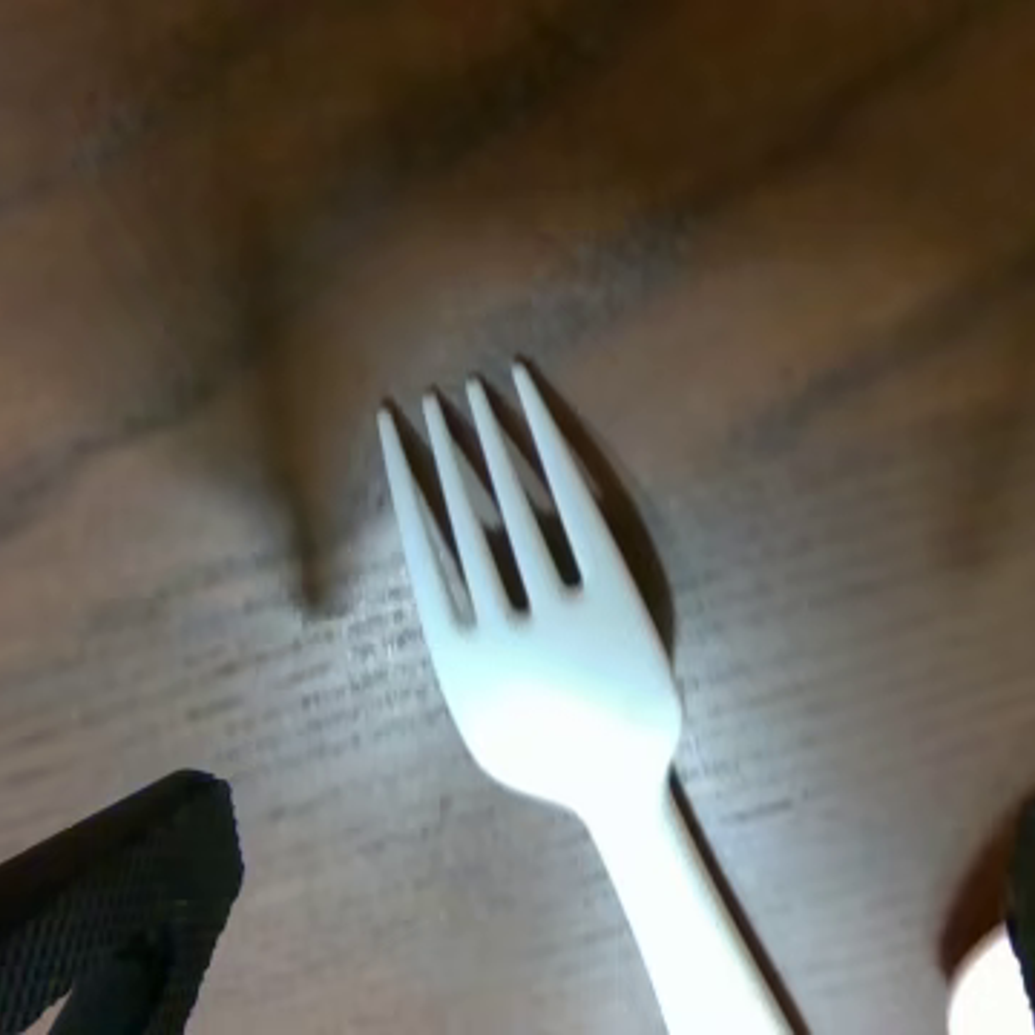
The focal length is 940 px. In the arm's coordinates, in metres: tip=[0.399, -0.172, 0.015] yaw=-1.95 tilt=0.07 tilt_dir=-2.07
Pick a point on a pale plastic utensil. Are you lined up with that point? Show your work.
Pale plastic utensil: at (556, 679)
Spot straight below the gripper: (605, 758)
Gap right in the picture ≈ -0.005 m
Gap up in the picture ≈ 0.011 m
Picture right, in the arm's axes = (cos(yaw), sin(yaw)) = (cos(-1.95), sin(-1.95)) = (-0.370, -0.929)
Picture up, in the arm's axes = (-sin(yaw), cos(yaw)) = (0.929, -0.370)
Move = gap right × picture right + gap up × picture up = -0.005 × (-0.370, -0.929) + 0.011 × (0.929, -0.370) = (0.012, 0.001) m
Goal = tip + move = (0.399, -0.172) + (0.012, 0.001) = (0.411, -0.171) m
Length of the move = √(0.012² + 0.001²) = 0.012 m
Lined up (within 0.02 m)? 0.012 < 0.02, so yes
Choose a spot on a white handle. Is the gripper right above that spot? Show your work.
White handle: at (702, 964)
Spot straight below the gripper: (605, 758)
Gap right in the picture ≈ 0.015 m
Gap up in the picture ≈ -0.049 m
Picture right, in the arm's axes = (cos(yaw), sin(yaw)) = (cos(-1.95), sin(-1.95)) = (-0.370, -0.929)
Picture up, in the arm's axes = (-sin(yaw), cos(yaw)) = (0.929, -0.370)
Move = gap right × picture right + gap up × picture up = 0.015 × (-0.370, -0.929) + (-0.049) × (0.929, -0.370) = (-0.051, 0.004) m
Goal = tip + move = (0.399, -0.172) + (-0.051, 0.004) = (0.348, -0.168) m
Length of the move = √((-0.051)² + 0.004²) = 0.051 m
Lined up (within 0.02 m)? 0.051 ≥ 0.02, so no
